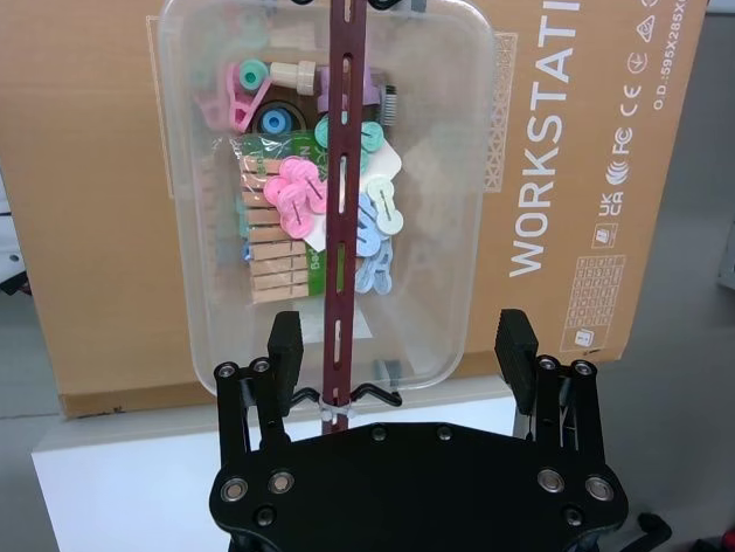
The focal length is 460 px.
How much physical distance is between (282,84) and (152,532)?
482mm

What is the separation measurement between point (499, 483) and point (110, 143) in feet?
1.350

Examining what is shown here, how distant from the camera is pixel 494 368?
55.4cm

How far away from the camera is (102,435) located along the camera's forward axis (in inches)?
17.94

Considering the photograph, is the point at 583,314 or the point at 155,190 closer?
the point at 155,190

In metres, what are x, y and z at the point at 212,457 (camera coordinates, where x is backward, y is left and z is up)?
(-0.478, 0.163, -0.191)

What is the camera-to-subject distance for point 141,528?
48.9 centimetres

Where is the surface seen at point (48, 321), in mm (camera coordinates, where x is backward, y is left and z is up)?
(-431, 302, -43)

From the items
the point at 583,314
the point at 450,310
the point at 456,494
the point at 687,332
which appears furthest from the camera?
the point at 687,332

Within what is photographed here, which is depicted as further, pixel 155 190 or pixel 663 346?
pixel 663 346

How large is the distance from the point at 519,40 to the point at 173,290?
15.91 inches

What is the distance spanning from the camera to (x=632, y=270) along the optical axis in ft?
1.767

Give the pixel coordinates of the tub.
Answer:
[470,230]

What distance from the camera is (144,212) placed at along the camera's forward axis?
0.415 meters

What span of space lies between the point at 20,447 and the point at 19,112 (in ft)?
3.164

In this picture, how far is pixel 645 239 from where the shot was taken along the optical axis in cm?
52.7

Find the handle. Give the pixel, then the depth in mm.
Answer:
(338, 207), 267 mm

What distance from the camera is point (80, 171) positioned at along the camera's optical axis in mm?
393

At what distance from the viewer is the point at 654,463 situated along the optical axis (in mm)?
1474
